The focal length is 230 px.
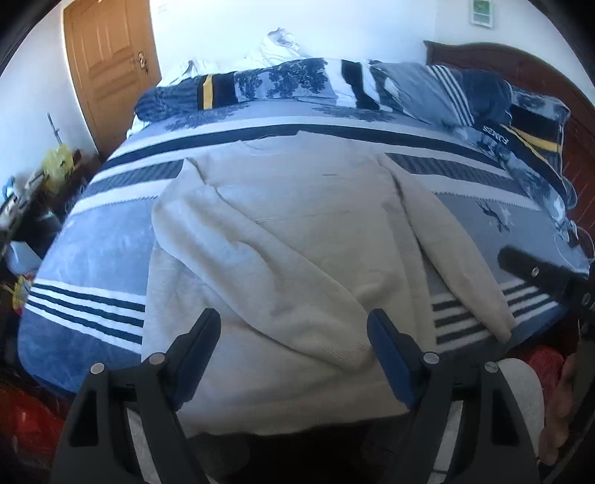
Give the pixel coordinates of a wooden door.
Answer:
[108, 71]

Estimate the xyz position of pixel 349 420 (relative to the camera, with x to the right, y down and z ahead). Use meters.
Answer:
(0.062, 0.193, 0.201)

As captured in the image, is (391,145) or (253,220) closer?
(253,220)

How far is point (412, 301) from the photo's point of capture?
263 mm

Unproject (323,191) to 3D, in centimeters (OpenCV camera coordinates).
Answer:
(5.2, -10.3, 39.7)

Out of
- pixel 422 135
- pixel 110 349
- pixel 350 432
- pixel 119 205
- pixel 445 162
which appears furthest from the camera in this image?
pixel 422 135

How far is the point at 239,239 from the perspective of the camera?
327mm

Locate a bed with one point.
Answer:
(93, 239)

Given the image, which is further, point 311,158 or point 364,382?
point 311,158

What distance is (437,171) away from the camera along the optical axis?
1.595 ft

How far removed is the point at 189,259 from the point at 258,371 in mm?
181

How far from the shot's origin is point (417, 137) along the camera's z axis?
0.61 metres

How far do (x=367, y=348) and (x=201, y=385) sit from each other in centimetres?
19.1

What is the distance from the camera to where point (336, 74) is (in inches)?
29.04

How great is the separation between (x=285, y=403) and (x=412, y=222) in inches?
12.73

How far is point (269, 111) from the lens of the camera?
0.72 metres

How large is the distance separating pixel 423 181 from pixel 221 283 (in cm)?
46.9

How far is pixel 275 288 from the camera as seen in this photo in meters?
0.28

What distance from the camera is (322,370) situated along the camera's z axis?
0.22m
